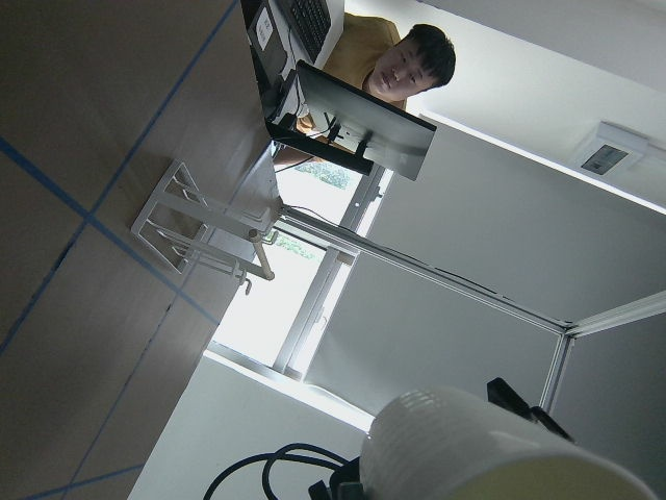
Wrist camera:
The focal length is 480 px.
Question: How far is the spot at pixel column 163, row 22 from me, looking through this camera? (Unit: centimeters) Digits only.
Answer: 58.5

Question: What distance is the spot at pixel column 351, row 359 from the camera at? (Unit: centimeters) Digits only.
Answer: 254.4

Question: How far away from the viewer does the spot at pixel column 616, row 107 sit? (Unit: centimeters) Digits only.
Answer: 224.6

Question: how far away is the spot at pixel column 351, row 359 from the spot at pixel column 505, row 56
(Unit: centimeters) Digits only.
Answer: 166.3

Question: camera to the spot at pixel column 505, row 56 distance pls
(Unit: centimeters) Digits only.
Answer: 225.4

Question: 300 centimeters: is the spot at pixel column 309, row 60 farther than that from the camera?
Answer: no

